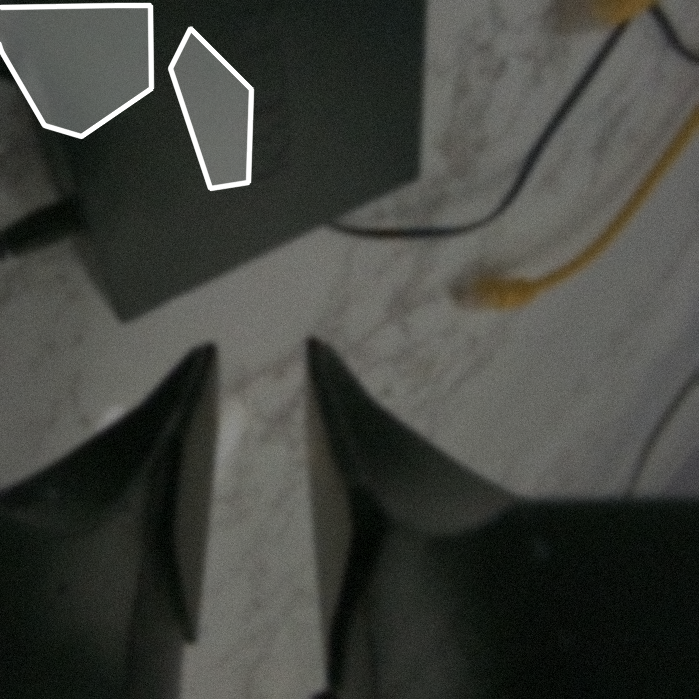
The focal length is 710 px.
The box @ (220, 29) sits 70 millimeters from the gripper's fingertips.
